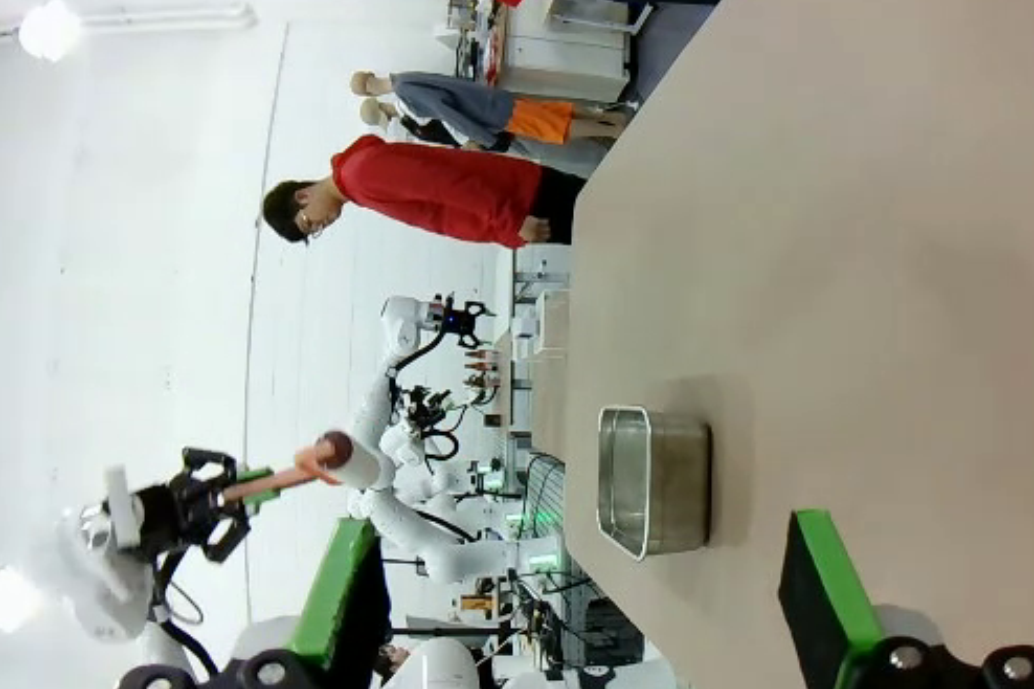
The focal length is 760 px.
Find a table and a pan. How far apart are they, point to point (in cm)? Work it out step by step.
Table: pixel (932, 237), depth ≈ 33.7 cm
Pan: pixel (652, 484), depth ≈ 57.3 cm
Offset across the image ≈ 20.0 cm
Depth offset = 57.3 - 33.7 = 23.6 cm
Distance = √(offset across the image² + depth offset²) = √(20.0² + 23.6²) = 30.9 cm
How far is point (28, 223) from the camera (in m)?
3.847
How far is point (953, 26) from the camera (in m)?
0.316
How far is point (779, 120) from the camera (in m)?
0.510
